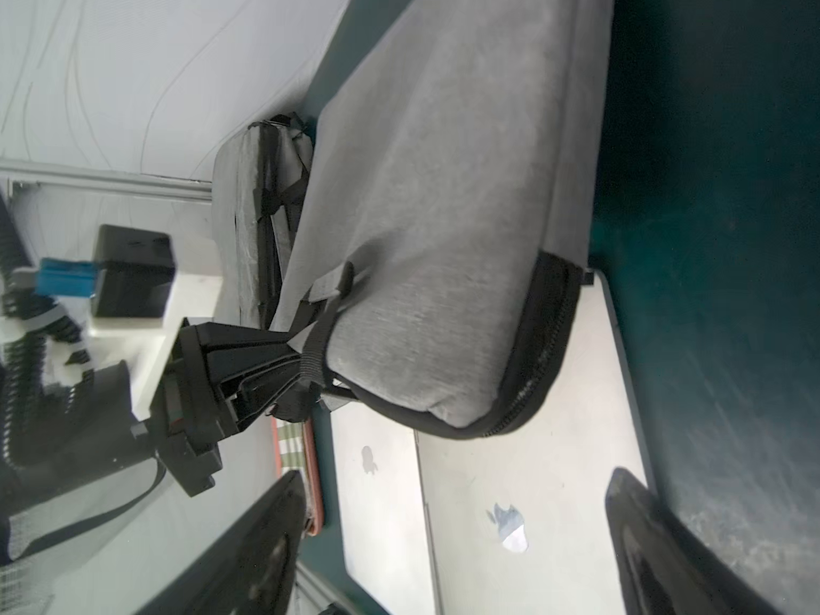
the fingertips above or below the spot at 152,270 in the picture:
below
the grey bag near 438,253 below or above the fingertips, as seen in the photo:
above
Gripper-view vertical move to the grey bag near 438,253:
up
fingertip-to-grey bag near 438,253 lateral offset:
0.2 inches to the left
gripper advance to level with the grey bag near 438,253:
3.5 inches
